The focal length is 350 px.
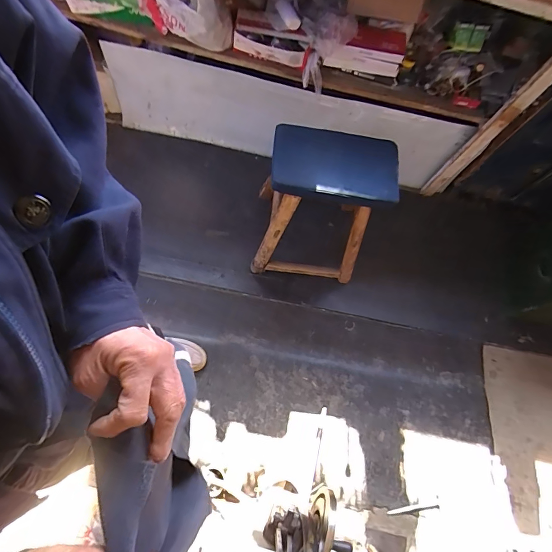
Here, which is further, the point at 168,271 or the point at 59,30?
the point at 168,271

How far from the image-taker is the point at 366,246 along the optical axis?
1.254 meters

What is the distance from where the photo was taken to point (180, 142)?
4.307 feet

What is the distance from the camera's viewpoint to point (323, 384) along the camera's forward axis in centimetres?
117.1

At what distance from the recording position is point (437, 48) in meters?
1.085

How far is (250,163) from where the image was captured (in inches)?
53.55

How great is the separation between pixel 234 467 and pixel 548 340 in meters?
1.130

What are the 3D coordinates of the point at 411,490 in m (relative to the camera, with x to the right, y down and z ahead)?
(0.416, 0.660, 1.084)

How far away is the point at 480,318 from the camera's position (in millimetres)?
1229

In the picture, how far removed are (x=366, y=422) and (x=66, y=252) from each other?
1079 mm

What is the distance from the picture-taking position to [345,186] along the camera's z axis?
889 mm

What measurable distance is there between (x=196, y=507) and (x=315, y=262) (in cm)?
101.3

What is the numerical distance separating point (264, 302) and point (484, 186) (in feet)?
3.010

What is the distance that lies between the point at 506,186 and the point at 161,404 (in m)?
1.407

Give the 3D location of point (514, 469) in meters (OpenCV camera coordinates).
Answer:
(0.757, 0.616, 1.117)

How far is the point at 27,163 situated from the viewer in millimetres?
193

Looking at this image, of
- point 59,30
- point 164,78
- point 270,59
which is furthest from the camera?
point 164,78

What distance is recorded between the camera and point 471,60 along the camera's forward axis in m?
1.063

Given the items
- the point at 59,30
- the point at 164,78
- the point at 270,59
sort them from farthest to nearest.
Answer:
the point at 164,78, the point at 270,59, the point at 59,30

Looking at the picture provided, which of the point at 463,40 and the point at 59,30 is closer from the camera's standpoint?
the point at 59,30

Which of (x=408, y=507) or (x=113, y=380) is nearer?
(x=113, y=380)

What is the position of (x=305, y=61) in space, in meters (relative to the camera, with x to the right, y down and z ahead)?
(0.090, -0.646, 1.065)

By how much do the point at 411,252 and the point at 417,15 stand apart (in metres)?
0.723
